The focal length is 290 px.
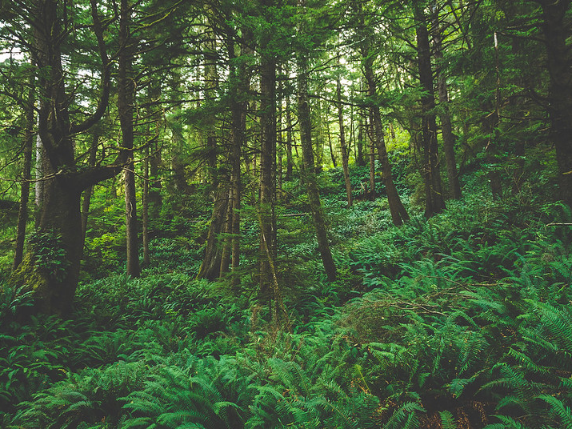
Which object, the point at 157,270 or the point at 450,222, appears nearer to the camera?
the point at 450,222

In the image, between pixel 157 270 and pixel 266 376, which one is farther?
pixel 157 270

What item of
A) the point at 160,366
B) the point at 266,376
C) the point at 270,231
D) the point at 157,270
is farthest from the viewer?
the point at 157,270

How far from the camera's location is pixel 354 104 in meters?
7.63

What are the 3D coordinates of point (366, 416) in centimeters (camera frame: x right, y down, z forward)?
(65, 164, 233)

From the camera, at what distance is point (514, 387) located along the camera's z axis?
2331mm

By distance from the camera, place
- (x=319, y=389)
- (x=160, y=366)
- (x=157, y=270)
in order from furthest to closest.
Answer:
(x=157, y=270), (x=160, y=366), (x=319, y=389)

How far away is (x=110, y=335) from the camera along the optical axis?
617 centimetres

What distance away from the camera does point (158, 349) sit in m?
5.25

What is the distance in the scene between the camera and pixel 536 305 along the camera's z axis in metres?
2.97

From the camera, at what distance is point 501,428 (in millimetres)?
2104

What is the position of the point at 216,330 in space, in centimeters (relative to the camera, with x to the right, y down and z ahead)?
(-163, 271, 664)

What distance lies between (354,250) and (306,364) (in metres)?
6.32

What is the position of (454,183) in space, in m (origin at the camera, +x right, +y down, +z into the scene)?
(7.44, -1.37, 12.81)

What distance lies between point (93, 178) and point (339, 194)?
1883 cm

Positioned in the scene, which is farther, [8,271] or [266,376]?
[8,271]

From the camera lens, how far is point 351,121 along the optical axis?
25382mm

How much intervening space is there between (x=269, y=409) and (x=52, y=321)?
5.59 meters

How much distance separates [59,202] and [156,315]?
365 centimetres

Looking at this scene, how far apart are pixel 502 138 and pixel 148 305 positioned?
10.8m

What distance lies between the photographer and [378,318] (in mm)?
4415

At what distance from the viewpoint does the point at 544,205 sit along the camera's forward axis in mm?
6223

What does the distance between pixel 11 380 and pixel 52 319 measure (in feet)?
6.05
